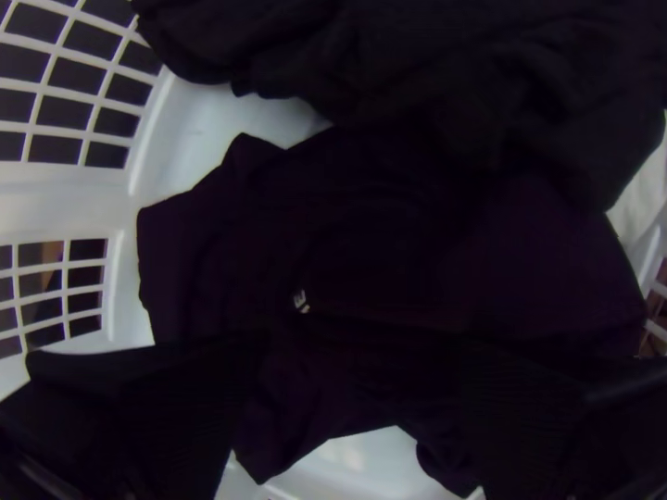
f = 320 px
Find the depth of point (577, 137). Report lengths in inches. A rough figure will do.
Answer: roughly 3 in
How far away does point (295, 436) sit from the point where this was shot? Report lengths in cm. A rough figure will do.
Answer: roughly 17 cm
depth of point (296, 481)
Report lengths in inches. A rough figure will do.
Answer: roughly 8 in
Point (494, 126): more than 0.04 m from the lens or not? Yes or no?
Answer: yes
